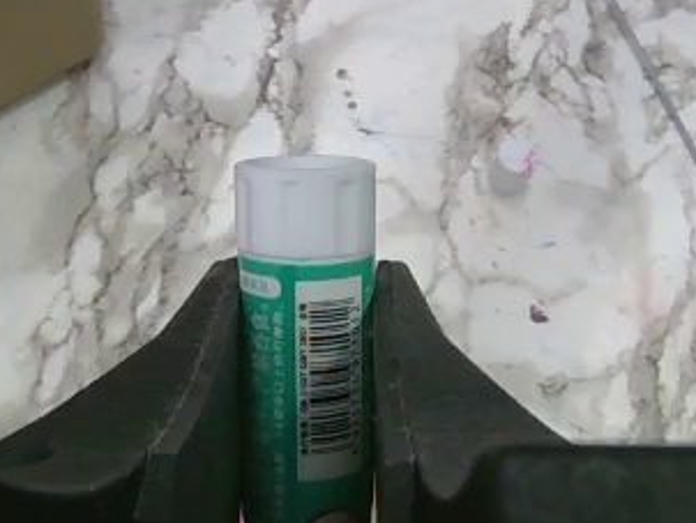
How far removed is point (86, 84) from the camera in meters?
0.440

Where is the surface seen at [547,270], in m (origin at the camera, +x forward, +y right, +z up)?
(0.426, 0.094, -0.004)

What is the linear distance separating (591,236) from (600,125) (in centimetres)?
6.6

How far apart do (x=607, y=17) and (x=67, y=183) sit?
0.305 meters

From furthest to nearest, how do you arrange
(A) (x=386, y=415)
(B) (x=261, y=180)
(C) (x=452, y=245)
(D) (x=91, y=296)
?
(C) (x=452, y=245), (D) (x=91, y=296), (B) (x=261, y=180), (A) (x=386, y=415)

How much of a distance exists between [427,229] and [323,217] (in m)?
0.312

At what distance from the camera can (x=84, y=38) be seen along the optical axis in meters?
0.418

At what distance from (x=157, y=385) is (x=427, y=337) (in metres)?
0.033

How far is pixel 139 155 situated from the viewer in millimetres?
427

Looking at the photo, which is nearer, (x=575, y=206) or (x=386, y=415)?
(x=386, y=415)

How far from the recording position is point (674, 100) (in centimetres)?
47.9

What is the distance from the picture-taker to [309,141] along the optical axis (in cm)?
44.0

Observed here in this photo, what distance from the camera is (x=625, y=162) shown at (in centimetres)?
45.7

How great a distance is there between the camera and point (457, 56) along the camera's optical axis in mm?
474

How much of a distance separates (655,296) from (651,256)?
0.80 inches

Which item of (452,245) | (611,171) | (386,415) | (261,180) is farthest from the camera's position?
(611,171)

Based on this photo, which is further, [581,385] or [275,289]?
[581,385]

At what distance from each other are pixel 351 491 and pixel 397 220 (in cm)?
30.6

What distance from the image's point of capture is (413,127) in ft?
1.480

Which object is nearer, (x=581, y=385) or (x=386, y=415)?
(x=386, y=415)

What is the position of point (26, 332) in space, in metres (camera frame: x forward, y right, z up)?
(0.385, -0.135, -0.029)

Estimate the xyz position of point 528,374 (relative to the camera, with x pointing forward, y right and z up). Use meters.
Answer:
(0.403, 0.080, -0.049)

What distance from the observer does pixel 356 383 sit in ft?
0.412
